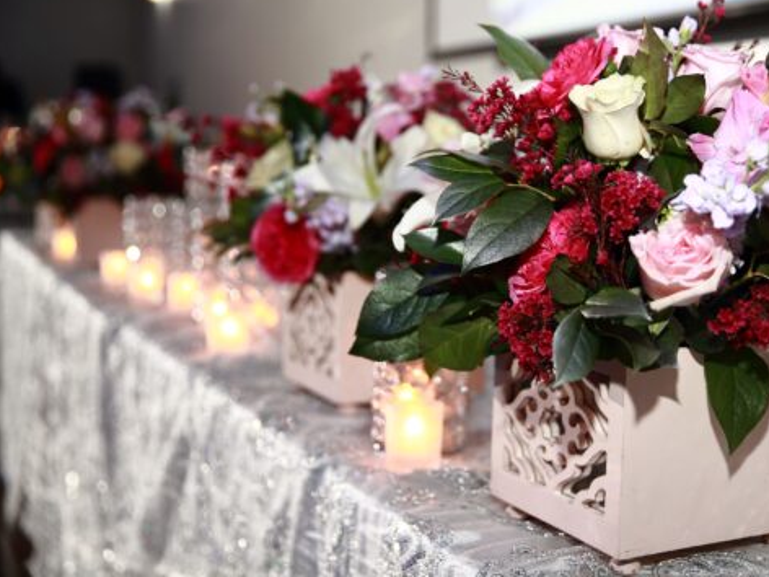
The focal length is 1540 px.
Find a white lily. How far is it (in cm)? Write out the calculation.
Location: (365, 173)
Endpoints: (294, 180), (437, 181)
Apparent span = √((437 − 294)² + (181 − 180)²) = 143 px
Physical span ≈ 16.0 cm
Distance = focal length × physical span / apparent span = 1540 × 16.0 / 143 = 172.3 cm
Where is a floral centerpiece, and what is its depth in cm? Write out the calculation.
Location: (336, 204)
Endpoints: (287, 374), (372, 80)
Apparent span = √((372 − 287)² + (374 − 80)²) = 306 px
Physical span ≈ 35.3 cm
Distance = focal length × physical span / apparent span = 1540 × 35.3 / 306 = 177.7 cm
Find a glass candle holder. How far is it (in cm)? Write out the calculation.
Location: (434, 385)
Endpoints: (373, 387), (466, 411)
Apparent span = √((466 − 373)² + (411 − 387)²) = 96 px
Physical span ≈ 10.1 cm
Distance = focal length × physical span / apparent span = 1540 × 10.1 / 96 = 162.0 cm
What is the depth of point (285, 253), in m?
1.772
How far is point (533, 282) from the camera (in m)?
1.307
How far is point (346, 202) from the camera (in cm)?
172.7
